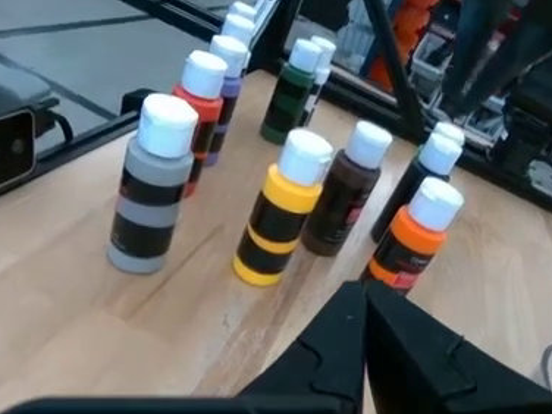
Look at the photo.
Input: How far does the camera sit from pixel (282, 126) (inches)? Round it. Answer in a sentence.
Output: Pixel (282, 126) has a depth from the camera of 19 inches.
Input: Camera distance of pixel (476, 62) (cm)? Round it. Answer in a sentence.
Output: From the viewpoint of this photo, pixel (476, 62) is 24 centimetres away.
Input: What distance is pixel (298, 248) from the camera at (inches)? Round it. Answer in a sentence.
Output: In this image, the depth of pixel (298, 248) is roughly 14 inches.
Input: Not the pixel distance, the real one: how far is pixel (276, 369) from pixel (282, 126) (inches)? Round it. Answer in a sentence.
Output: The straight-line distance between pixel (276, 369) and pixel (282, 126) is 16 inches.
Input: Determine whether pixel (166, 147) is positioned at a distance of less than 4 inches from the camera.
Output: no
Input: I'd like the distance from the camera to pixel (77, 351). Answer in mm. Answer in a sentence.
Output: Measured from the camera, pixel (77, 351) is 227 millimetres away.
